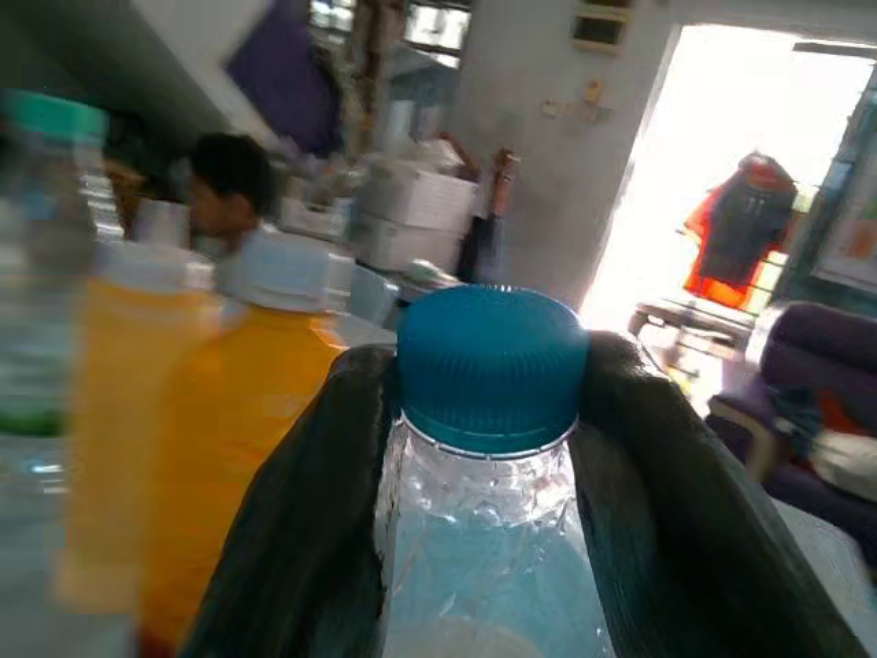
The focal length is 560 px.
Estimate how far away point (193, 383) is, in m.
0.180
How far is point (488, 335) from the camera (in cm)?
8.4
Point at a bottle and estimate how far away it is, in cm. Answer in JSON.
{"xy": [491, 455], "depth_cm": 8.3}
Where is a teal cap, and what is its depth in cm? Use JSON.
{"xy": [62, 119], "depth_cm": 25.1}
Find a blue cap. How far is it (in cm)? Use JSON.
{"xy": [491, 357], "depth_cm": 7.9}
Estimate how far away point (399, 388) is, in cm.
8.6
